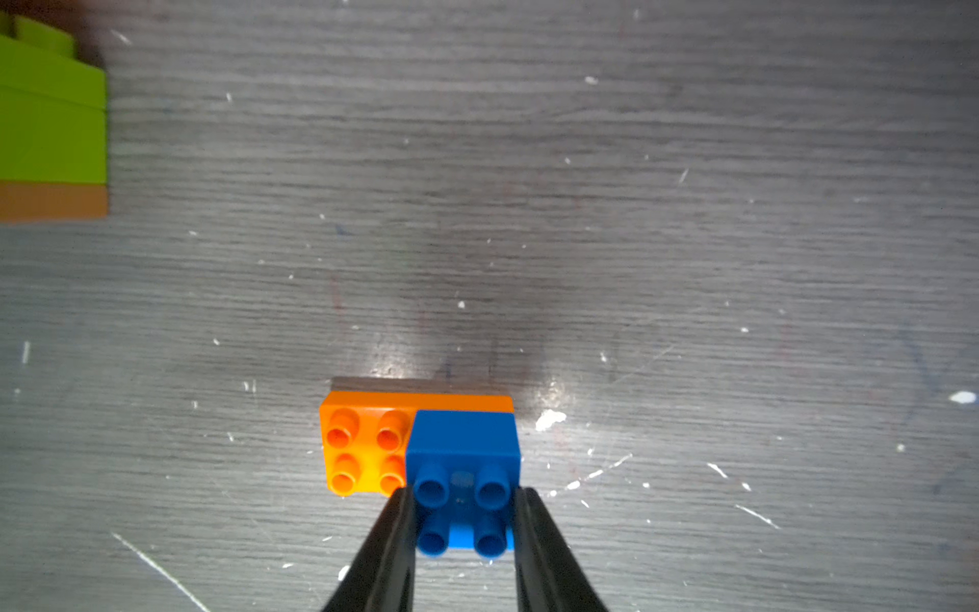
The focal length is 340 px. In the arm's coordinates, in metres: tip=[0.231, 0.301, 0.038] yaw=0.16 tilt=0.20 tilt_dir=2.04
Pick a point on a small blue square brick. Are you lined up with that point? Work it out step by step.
Small blue square brick: pixel (464, 447)
Going straight down, the gripper lands at: (478, 503)
Error right in the picture ≈ -0.004 m
Error up in the picture ≈ 0.019 m
Picture right, in the arm's axes = (cos(yaw), sin(yaw)) = (cos(0.16), sin(0.16)) = (0.987, 0.159)
Picture up, in the arm's axes = (-sin(yaw), cos(yaw)) = (-0.159, 0.987)
Move = error right × picture right + error up × picture up = -0.004 × (0.987, 0.159) + 0.019 × (-0.159, 0.987) = (-0.007, 0.018) m
New position = tip + move = (0.231, 0.301) + (-0.007, 0.018) = (0.224, 0.319) m
Distance to move = √((-0.007)² + 0.018²) = 0.019 m
Lined up (within 0.02 m)? 0.019 < 0.02, so yes
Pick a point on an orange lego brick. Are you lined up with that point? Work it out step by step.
Orange lego brick: pixel (365, 422)
Going straight down, the gripper lands at: (478, 503)
Error right in the picture ≈ -0.038 m
Error up in the picture ≈ 0.011 m
Picture right, in the arm's axes = (cos(yaw), sin(yaw)) = (cos(0.16), sin(0.16)) = (0.987, 0.159)
Picture up, in the arm's axes = (-sin(yaw), cos(yaw)) = (-0.159, 0.987)
Move = error right × picture right + error up × picture up = -0.038 × (0.987, 0.159) + 0.011 × (-0.159, 0.987) = (-0.039, 0.005) m
New position = tip + move = (0.231, 0.301) + (-0.039, 0.005) = (0.192, 0.306) m
Distance to move = √((-0.039)² + 0.005²) = 0.039 m
Lined up (within 0.02 m)? 0.039 ≥ 0.02, so no
